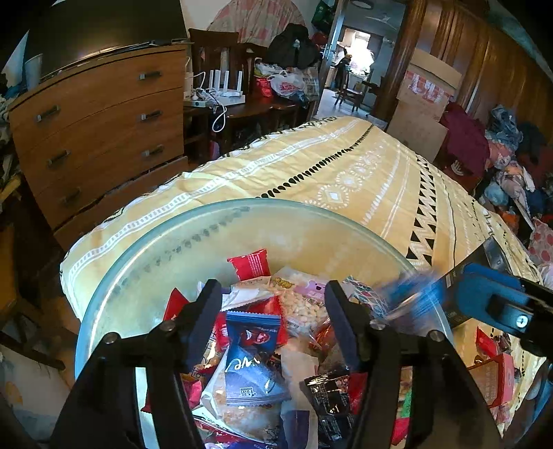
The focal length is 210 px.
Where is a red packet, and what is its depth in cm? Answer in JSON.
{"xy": [250, 265], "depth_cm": 24.8}
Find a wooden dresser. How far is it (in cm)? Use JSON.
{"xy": [120, 133], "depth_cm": 62.2}
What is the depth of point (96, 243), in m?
0.26
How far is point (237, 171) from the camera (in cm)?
44.8
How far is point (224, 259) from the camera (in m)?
0.23
